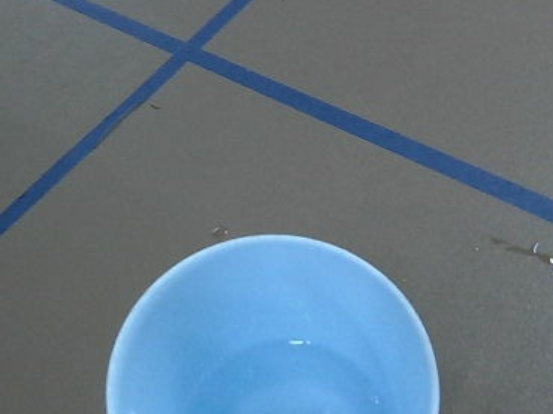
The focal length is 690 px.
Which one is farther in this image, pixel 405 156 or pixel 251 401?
pixel 405 156

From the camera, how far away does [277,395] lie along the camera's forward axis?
0.740 feet

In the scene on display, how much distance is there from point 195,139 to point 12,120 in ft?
0.324

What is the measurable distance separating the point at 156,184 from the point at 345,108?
93 millimetres

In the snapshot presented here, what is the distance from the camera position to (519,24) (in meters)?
0.335

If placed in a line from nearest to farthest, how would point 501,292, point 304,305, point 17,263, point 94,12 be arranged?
point 304,305 < point 501,292 < point 17,263 < point 94,12

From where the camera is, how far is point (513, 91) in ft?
1.023

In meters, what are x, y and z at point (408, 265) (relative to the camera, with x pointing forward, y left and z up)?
(0.267, -0.050, -0.022)

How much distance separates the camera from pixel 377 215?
28.1 cm

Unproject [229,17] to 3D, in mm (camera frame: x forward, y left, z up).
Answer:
(366, 25, 101)

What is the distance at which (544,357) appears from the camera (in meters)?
0.241

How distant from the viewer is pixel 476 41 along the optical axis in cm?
33.3

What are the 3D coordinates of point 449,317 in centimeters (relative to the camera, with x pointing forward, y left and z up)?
(25.3, -6.1, -4.0)

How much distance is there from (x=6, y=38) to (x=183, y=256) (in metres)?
0.190

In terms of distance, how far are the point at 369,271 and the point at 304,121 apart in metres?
0.155

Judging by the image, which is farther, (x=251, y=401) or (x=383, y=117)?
(x=383, y=117)

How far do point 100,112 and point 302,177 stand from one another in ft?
0.361

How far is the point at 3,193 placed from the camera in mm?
312

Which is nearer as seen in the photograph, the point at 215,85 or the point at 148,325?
the point at 148,325

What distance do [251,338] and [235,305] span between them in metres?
0.018

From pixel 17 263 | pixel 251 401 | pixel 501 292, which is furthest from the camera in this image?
pixel 17 263

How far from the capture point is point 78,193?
0.307 m

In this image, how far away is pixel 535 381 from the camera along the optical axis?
236 mm
